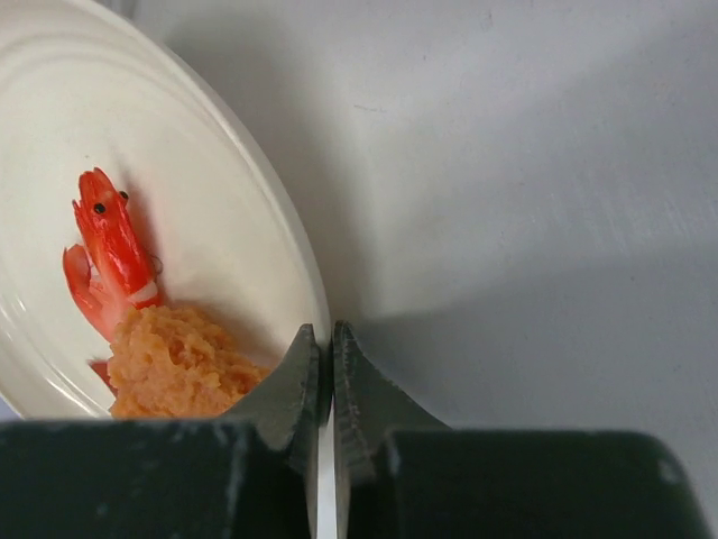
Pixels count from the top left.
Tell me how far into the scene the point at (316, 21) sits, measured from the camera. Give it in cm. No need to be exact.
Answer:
14 cm.
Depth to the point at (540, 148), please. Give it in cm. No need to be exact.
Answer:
10 cm.
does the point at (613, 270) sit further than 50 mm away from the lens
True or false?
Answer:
True.
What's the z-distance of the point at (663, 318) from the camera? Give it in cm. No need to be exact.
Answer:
9 cm.
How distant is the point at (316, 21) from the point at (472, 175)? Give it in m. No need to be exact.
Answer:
0.07 m.
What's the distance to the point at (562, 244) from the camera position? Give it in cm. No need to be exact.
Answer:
10 cm.
